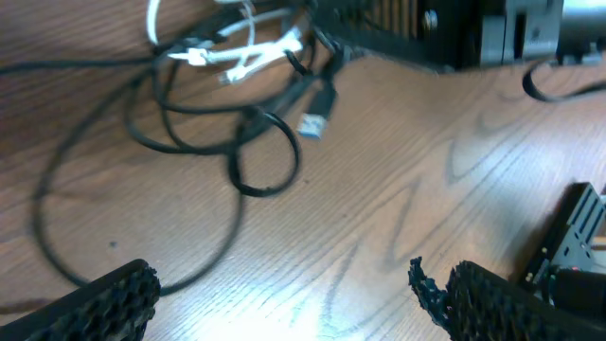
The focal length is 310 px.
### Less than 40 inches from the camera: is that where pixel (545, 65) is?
yes

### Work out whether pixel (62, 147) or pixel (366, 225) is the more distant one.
Pixel (366, 225) is deeper.

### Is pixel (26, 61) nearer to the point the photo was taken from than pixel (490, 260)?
yes

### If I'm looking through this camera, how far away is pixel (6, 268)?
Estimated at 8.1 inches.

